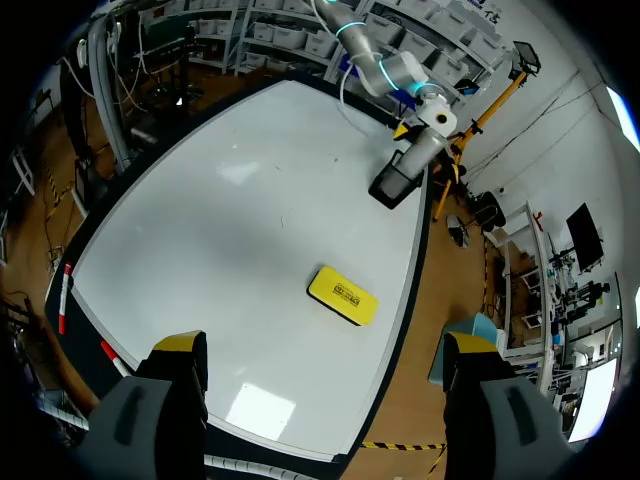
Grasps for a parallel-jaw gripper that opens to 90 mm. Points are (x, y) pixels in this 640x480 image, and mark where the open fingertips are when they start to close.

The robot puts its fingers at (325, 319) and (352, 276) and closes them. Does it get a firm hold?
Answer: Yes

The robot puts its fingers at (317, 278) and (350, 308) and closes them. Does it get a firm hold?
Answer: No

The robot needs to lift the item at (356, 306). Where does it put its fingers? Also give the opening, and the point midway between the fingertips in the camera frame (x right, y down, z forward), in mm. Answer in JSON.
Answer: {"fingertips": [[339, 325], [347, 275]], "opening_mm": 85, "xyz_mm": [29, 88, 330]}

